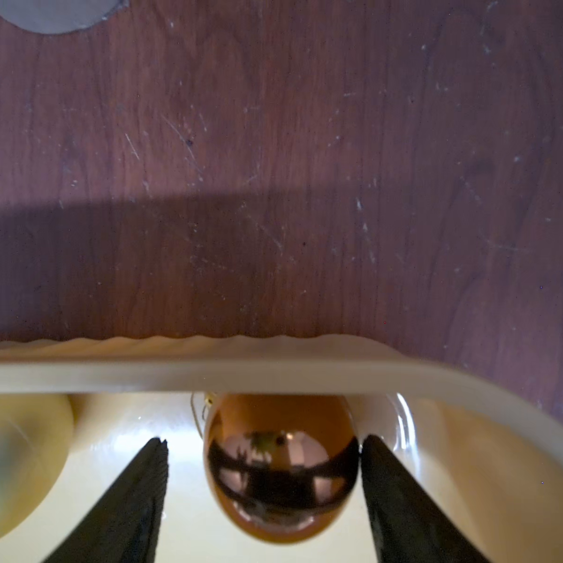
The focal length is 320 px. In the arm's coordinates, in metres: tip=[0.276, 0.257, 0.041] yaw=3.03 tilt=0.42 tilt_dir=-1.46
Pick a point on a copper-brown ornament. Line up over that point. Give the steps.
Copper-brown ornament: pixel (282, 467)
Going straight down, the gripper lands at: (267, 456)
Error right in the image ≈ 0.005 m
Error up in the image ≈ 0.009 m, ignoring height (the point only appears below the landing spot because of the viewpoint)
Image right, in the arm's axes = (cos(yaw), sin(yaw)) = (cos(3.03), sin(3.03)) = (-0.994, 0.111)
Image up, in the arm's axes = (-sin(yaw), cos(yaw)) = (-0.111, -0.994)
Move = error right × image right + error up × image up = 0.005 × (-0.994, 0.111) + 0.009 × (-0.111, -0.994) = (-0.006, -0.008) m
New position = tip + move = (0.276, 0.257) + (-0.006, -0.008) = (0.270, 0.249) m
Length of the move = √((-0.006)² + (-0.008)²) = 0.010 m
Lined up already (within 0.02 m)? 0.010 < 0.02, so yes
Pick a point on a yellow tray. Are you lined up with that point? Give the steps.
Yellow tray: pixel (171, 378)
Going straight down, the gripper lands at: (267, 456)
Error right in the image ≈ -0.016 m
Error up in the image ≈ 0.033 m
Image right, in the arm's axes = (cos(yaw), sin(yaw)) = (cos(3.03), sin(3.03)) = (-0.994, 0.111)
Image up, in the arm's axes = (-sin(yaw), cos(yaw)) = (-0.111, -0.994)
Move = error right × image right + error up × image up = -0.016 × (-0.994, 0.111) + 0.033 × (-0.111, -0.994) = (0.012, -0.035) m
New position = tip + move = (0.276, 0.257) + (0.012, -0.035) = (0.288, 0.222) m
Length of the move = √(0.012² + (-0.035)²) = 0.037 m
Lined up (within 0.02 m)? 0.037 ≥ 0.02, so no
